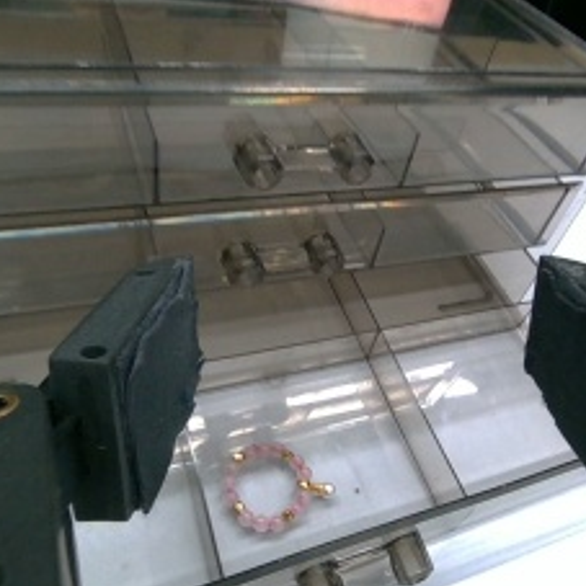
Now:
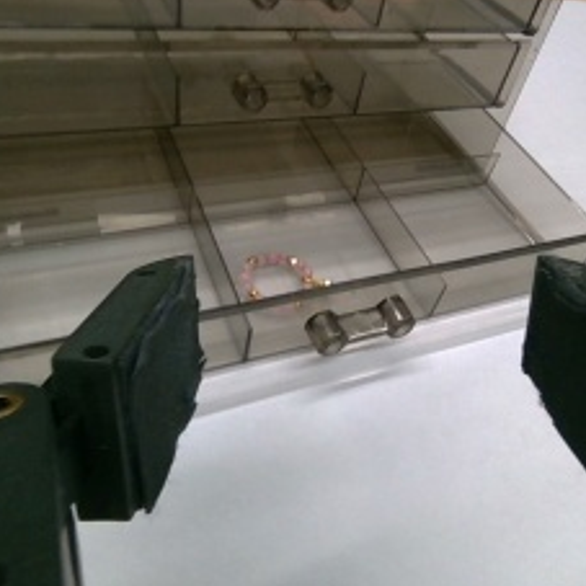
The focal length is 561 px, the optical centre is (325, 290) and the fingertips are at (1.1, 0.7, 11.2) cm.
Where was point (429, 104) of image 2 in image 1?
[459, 251]
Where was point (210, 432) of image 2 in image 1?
out of view
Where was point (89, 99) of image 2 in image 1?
[49, 280]
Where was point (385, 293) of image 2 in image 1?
[400, 531]
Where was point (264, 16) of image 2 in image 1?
[263, 192]
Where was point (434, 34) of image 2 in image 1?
[468, 185]
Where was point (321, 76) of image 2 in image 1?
[331, 237]
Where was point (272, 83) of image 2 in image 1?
[271, 250]
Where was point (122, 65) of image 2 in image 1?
[89, 243]
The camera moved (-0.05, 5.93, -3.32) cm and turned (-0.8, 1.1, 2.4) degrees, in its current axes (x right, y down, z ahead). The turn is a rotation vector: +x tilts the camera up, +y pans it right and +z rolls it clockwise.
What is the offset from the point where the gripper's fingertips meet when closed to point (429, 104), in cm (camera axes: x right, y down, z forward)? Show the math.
Same point in image 1: (459, 251)
Lens distortion: small
Without the rotation = (459, 251) rotated by (0.8, -1.1, -2.4) degrees = (446, 238)
Shift in y = 238 - 104 = 134 px
Pixels from centre = 238 - 290 = -52 px
Depth = (focal length * move down - pixels from centre * move ahead) / shift = (561 * 5.93 - (-52) * (-3.32)) / 134 = (3326.73 - 172.64) / 134 = 3154.09 / 134 = 23.5 cm
Right of the camera = (x - centre x) * depth / focal length = (429 - 325) * 23.5 / 561 = 4.4 cm
Down from the camera = (y - centre y) * depth / focal length = (104 - 290) * 23.5 / 561 = -7.8 cm
Offset = (right, down, depth) - fingertips = (4.4, -7.8, 23.5) - (1.1, 0.7, 11.2) = (3.3, -8.5, 12.3) cm
Between the fingers? no
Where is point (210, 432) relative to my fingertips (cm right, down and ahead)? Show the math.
Same point in image 1: out of view, so can't triangulate
Estimated depth ≈ 15.3 cm
Right of the camera = (x - centre x) * depth / focal length = (210 - 325) * 15.3 / 561 = -3.1 cm
Down from the camera = (y - centre y) * depth / focal length = (432 - 290) * 15.3 / 561 = 3.9 cm
Offset = (right, down, depth) - fingertips = (-3.1, 3.9, 15.3) - (1.1, 0.7, 11.2) = (-4.2, 3.2, 4.1) cm
Between the fingers? no
